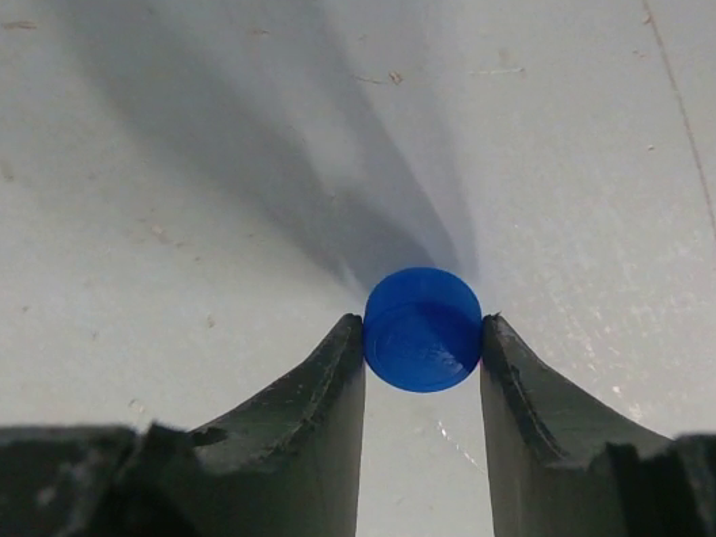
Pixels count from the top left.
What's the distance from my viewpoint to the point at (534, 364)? 10.7 cm
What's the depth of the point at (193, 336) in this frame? 17.6 cm
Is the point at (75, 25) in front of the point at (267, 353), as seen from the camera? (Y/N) Y
